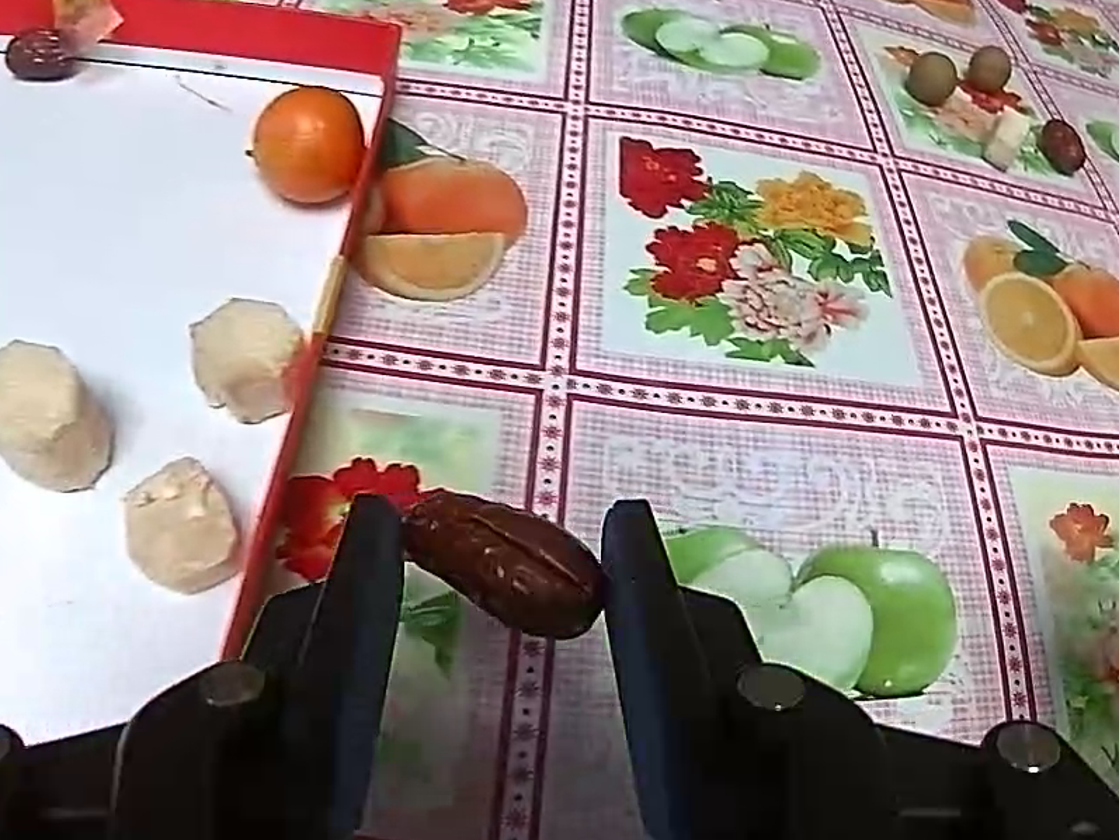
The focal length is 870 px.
[request] closer to camera: the date @ <507, 561> or the orange @ <303, 149>?
[reply] the date
[request] With the gripper opened to 3 inches, will the orange @ <303, 149> fit between the fingers? Answer yes or no.
[reply] yes
